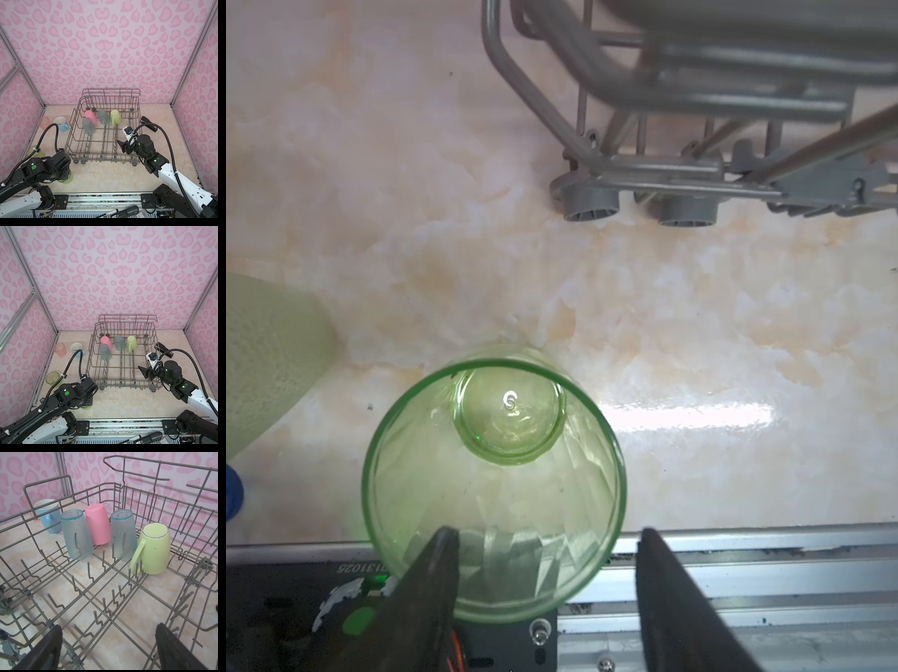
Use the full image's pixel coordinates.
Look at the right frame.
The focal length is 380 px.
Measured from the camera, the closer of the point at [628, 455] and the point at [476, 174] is the point at [476, 174].
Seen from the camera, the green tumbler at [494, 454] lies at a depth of two hundred four millimetres.
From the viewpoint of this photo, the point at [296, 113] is one hundred seventy-seven millimetres away.
